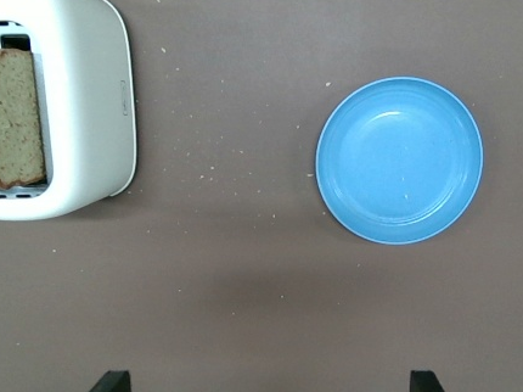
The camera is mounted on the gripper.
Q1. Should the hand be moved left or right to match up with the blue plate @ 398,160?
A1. Right.

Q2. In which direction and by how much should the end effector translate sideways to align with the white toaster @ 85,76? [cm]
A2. 18.8cm to the left.

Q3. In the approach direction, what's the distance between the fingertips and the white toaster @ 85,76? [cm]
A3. Roughly 27.7cm.

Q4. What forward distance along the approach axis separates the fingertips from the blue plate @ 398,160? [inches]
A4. Roughly 16.4in.

